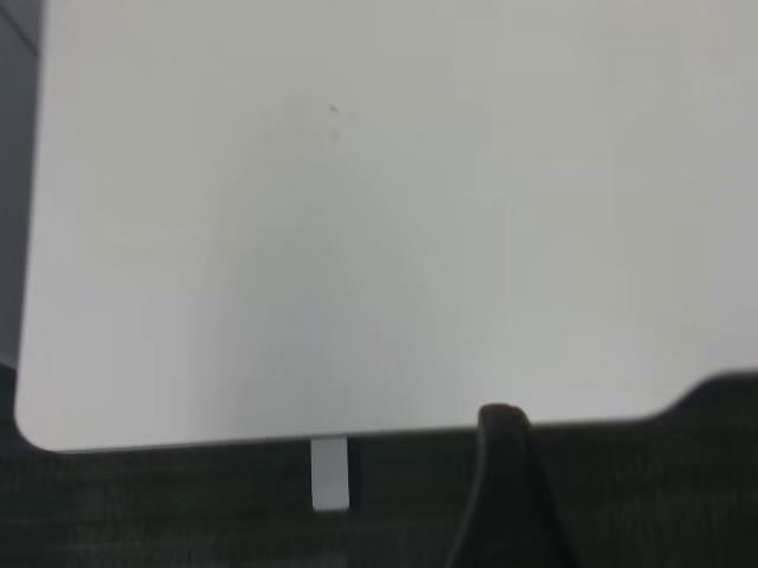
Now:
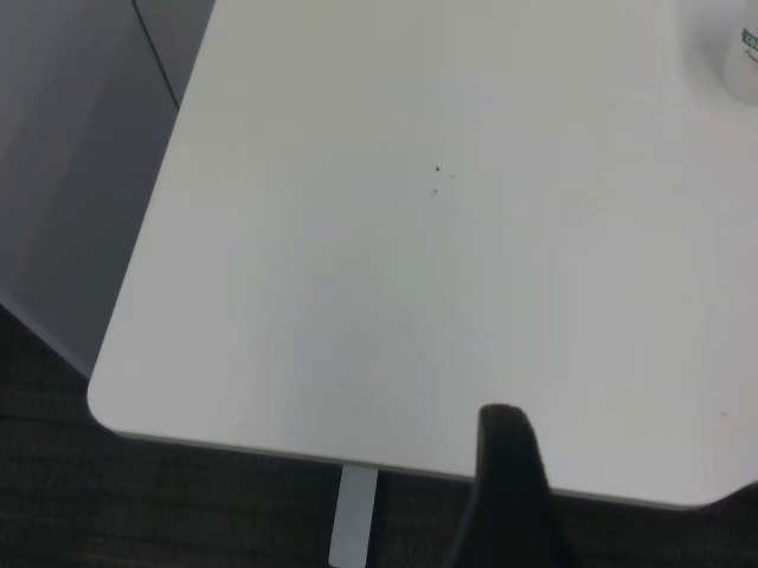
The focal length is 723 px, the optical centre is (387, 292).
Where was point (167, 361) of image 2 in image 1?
[87, 370]
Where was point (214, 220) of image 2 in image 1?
[108, 209]
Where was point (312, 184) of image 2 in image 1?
[205, 151]
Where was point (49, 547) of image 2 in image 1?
[31, 546]
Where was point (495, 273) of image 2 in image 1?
[414, 215]
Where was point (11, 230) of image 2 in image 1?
out of view
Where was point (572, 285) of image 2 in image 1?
[493, 214]
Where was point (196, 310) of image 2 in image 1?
[106, 310]
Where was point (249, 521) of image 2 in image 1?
[227, 482]
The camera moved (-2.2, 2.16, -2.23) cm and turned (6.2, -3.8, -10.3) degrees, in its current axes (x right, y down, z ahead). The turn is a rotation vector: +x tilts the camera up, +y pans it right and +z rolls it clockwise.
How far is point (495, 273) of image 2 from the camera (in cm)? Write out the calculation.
Match in image 1: (414, 215)
Lens distortion: small
Corrected for the turn = (414, 215) rotated by (-6.2, 3.8, 10.3) degrees = (468, 303)
Shift in y = 303 - 273 = 30 px
Pixels from centre = 303 - 292 = 11 px
Depth = (focal length × move down - pixels from centre × move ahead) / shift = (723 × 2.16 - 11 × (-2.23)) / 30 = (1561.68 - (-24.53)) / 30 = 1586.21 / 30 = 52.9 cm
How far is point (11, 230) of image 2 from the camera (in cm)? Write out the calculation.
Match in image 1: out of view, so can't triangulate
Estimated depth ≈ 90.6 cm
